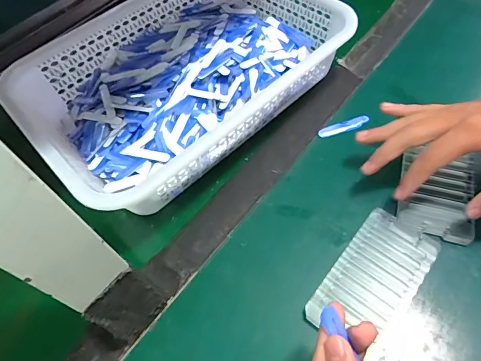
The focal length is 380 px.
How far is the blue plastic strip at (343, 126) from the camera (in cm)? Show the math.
Endpoints: (317, 135), (369, 118)
Actual span ≈ 6.4 cm
Span in the image = √((369 - 317)² + (135 - 118)²) = 55 px
Distance from the camera = focal length × actual span / span in the image = 380 × 6.4 / 55 = 44.2 cm
